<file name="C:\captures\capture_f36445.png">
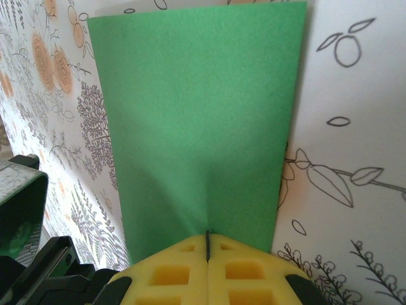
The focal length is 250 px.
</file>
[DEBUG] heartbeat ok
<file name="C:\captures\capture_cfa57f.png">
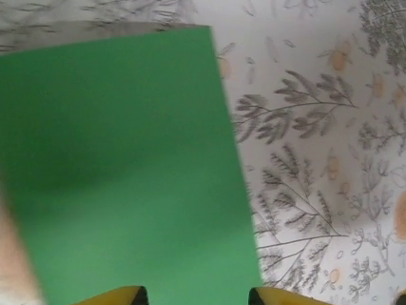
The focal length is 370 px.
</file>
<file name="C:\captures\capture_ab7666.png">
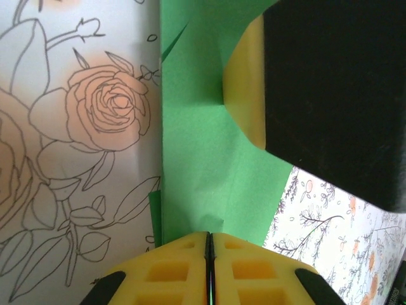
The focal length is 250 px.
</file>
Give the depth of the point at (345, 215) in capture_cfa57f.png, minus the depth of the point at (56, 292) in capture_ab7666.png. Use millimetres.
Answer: 163 mm
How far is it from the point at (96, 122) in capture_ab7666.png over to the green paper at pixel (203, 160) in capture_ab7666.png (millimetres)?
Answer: Approx. 38 mm
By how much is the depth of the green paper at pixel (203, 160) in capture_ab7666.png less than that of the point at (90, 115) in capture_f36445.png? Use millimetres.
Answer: 55 mm
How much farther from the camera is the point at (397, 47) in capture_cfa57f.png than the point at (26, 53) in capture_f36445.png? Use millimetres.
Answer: 53 mm
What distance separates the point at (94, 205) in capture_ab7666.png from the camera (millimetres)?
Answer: Approx. 73 mm
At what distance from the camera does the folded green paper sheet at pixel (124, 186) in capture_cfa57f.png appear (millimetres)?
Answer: Approx. 138 mm
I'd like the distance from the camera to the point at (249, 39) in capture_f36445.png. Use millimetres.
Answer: Approx. 61 mm
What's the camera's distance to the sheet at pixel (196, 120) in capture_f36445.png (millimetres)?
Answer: Approx. 83 mm
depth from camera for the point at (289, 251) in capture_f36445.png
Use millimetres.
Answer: Approx. 70 mm
